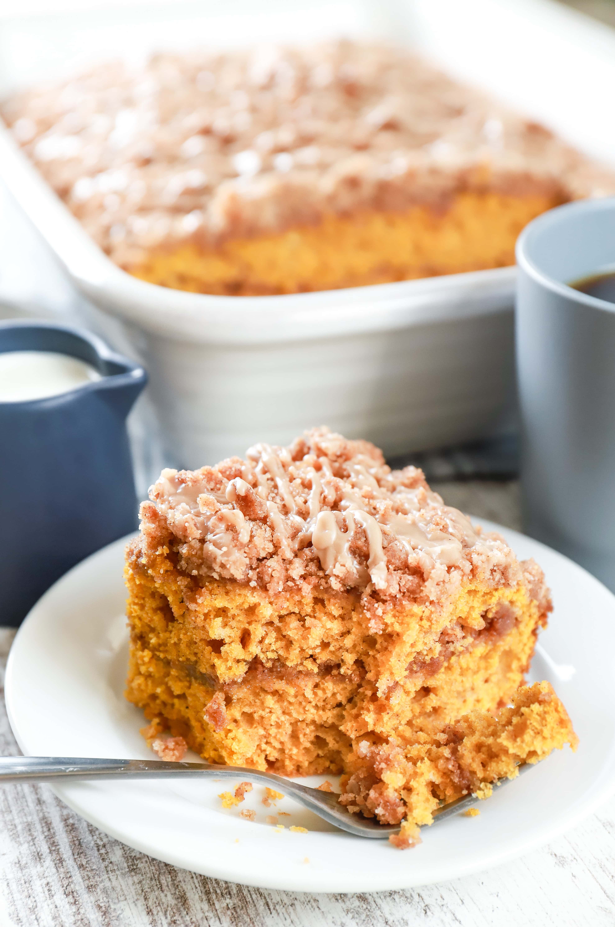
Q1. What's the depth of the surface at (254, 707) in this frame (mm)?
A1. Its depth is about 292mm.

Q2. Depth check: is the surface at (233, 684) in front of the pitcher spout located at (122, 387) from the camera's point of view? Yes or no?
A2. Yes.

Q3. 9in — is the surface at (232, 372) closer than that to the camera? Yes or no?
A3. No.

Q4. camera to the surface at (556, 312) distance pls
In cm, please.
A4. Depth: 33.6cm.

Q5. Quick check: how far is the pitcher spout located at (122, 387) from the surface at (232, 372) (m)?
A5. roughly 0.036m

